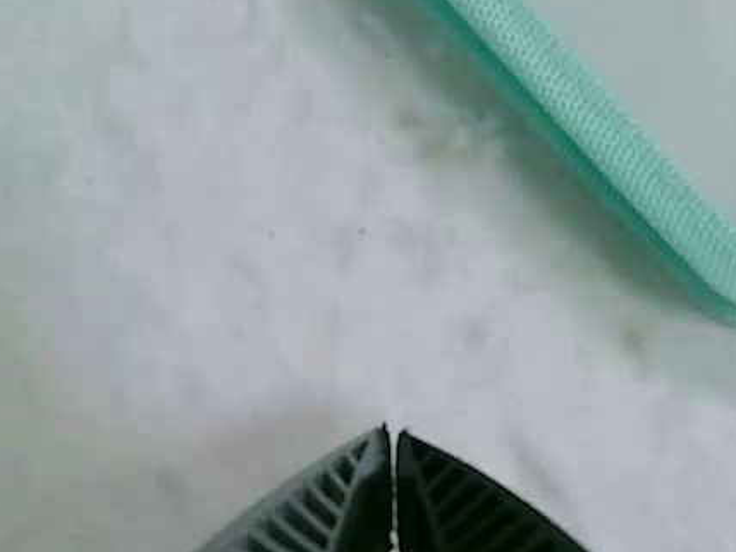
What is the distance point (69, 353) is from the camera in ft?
0.559

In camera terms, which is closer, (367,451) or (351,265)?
(367,451)

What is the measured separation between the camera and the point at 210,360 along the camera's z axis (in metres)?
0.165

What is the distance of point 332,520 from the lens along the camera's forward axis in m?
0.107

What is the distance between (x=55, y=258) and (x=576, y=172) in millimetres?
113

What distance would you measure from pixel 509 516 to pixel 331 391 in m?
0.060

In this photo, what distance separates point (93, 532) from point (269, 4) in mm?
119

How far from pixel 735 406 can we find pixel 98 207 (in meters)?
0.139

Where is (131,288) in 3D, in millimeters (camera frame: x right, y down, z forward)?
(-50, 3, 171)

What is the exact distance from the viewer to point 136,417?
16.5 centimetres

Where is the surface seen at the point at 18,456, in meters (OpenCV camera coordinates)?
(-0.072, 0.037, 0.167)

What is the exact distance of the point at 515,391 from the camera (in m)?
0.148

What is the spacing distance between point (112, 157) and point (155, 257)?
2.6 cm

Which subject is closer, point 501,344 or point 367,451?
point 367,451

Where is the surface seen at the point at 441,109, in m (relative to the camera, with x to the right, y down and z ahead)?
(0.016, -0.036, 0.167)

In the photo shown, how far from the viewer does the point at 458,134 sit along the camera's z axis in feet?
0.542

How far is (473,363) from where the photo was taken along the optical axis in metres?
0.154

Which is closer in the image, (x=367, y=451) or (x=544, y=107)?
(x=367, y=451)

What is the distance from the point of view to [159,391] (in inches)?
6.50

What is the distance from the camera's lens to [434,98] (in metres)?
0.168

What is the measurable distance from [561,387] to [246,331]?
0.215 ft
